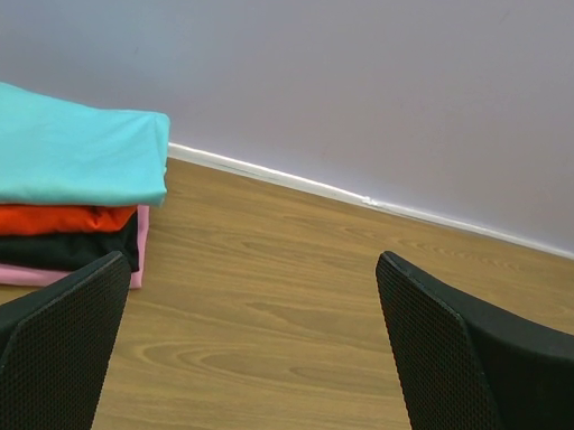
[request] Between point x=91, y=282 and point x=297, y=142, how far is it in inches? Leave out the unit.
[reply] 23.1
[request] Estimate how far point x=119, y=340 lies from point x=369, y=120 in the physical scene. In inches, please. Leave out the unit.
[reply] 18.1
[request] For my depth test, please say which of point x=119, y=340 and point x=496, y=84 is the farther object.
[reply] point x=496, y=84
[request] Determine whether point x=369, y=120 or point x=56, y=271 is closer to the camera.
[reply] point x=56, y=271
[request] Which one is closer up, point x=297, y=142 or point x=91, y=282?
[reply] point x=91, y=282
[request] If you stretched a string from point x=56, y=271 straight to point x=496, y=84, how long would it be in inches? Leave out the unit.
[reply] 24.2
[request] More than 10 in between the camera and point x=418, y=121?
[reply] yes
